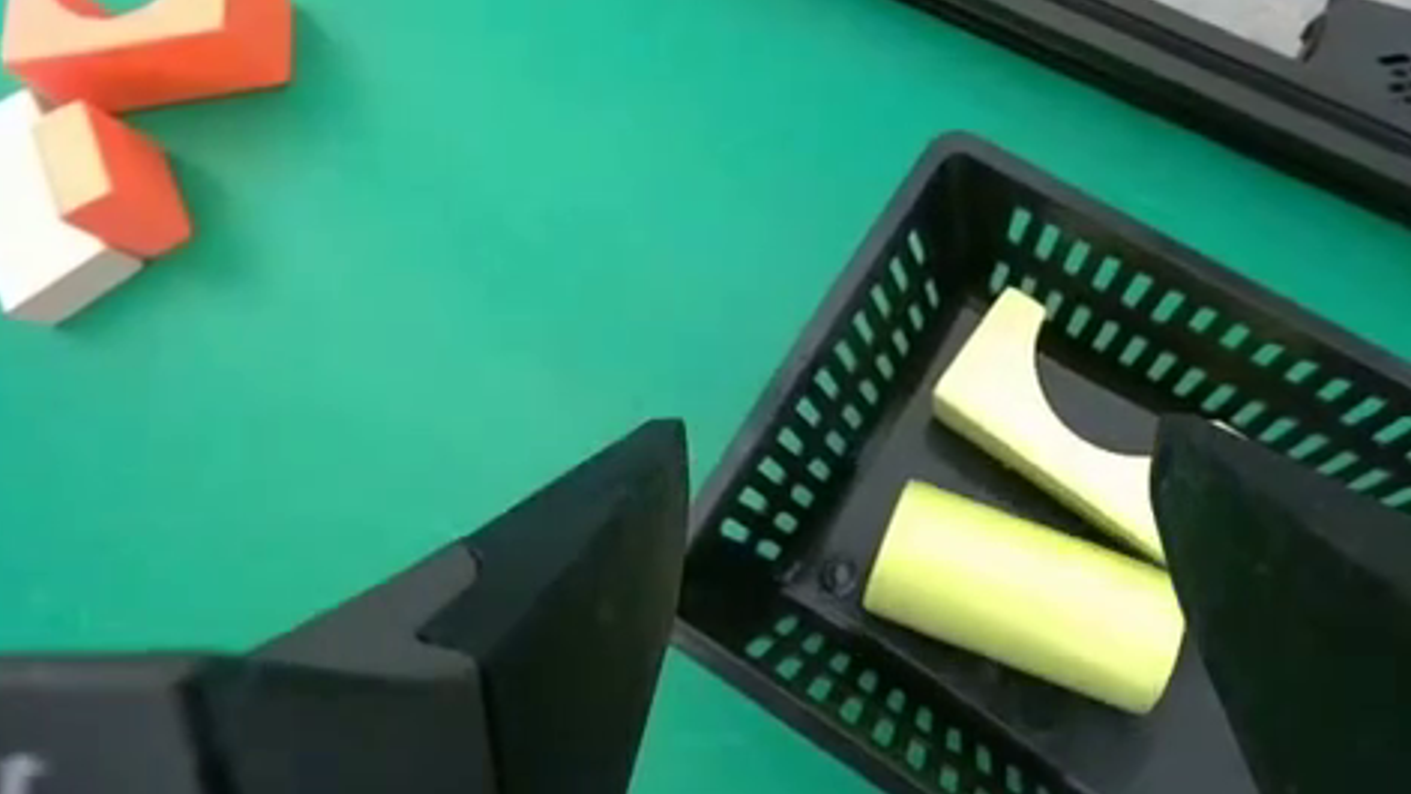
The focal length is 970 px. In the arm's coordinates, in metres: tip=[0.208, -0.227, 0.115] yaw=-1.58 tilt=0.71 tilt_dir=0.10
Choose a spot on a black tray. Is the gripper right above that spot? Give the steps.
Black tray: pixel (849, 450)
Where the gripper would land: (917, 537)
Error right in the picture ≈ -0.015 m
Error up in the picture ≈ 0.022 m
Picture right, in the arm's axes = (cos(yaw), sin(yaw)) = (cos(-1.58), sin(-1.58)) = (-0.009, -1.000)
Picture up, in the arm's axes = (-sin(yaw), cos(yaw)) = (1.000, -0.009)
Move = error right × picture right + error up × picture up = -0.015 × (-0.009, -1.000) + 0.022 × (1.000, -0.009) = (0.022, 0.015) m
New position = tip + move = (0.208, -0.227) + (0.022, 0.015) = (0.230, -0.212) m
Length of the move = √(0.022² + 0.015²) = 0.027 m
Lined up (within 0.02 m)? 0.027 ≥ 0.02, so no
